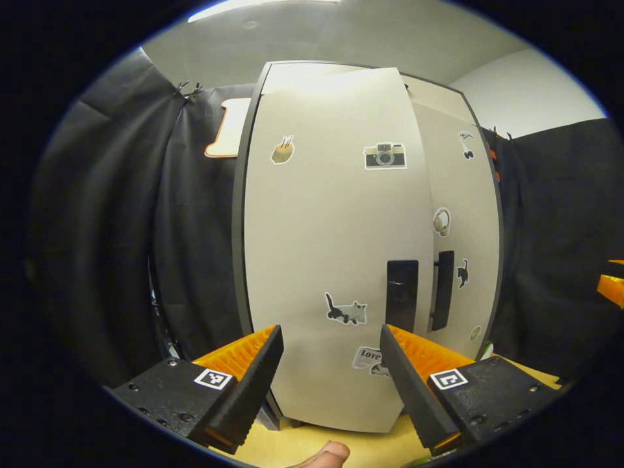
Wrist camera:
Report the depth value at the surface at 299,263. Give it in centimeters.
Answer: About 25.6 cm
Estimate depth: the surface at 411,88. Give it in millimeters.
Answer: About 323 mm
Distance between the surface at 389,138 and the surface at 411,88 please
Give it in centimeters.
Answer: About 29.5 cm
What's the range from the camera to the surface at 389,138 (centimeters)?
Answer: About 21.9 cm
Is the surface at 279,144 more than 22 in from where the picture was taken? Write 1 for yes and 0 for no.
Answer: 0
